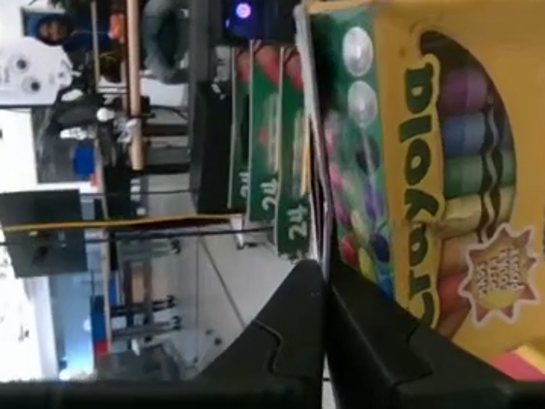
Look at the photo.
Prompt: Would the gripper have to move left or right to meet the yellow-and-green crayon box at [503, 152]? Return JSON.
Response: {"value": "right"}

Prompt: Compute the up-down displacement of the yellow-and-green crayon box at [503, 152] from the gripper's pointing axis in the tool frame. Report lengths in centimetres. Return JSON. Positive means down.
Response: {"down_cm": -2.7}

